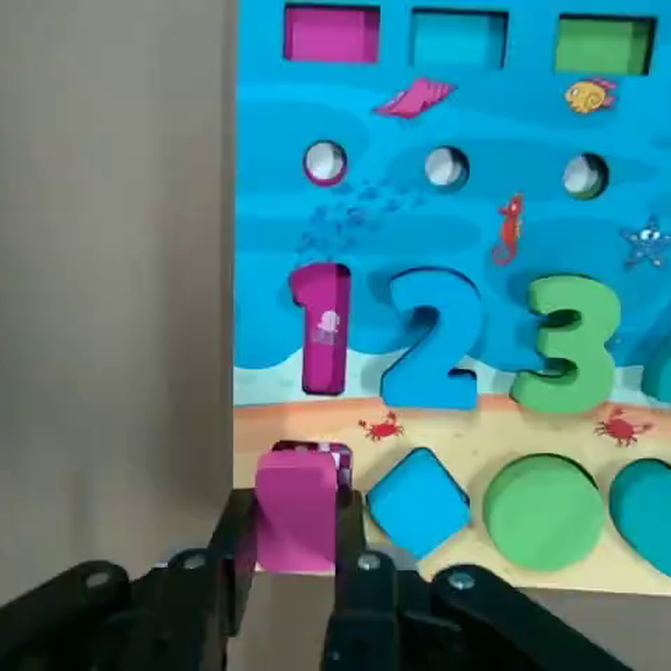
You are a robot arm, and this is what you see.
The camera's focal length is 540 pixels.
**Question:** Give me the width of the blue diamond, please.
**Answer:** Approx. 0.028m

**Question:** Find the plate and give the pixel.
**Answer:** I'd need a view that shows the plate, and this one doesn't.

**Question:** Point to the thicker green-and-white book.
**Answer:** The camera can't see the thicker green-and-white book from here.

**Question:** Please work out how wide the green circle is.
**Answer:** Approx. 0.038m

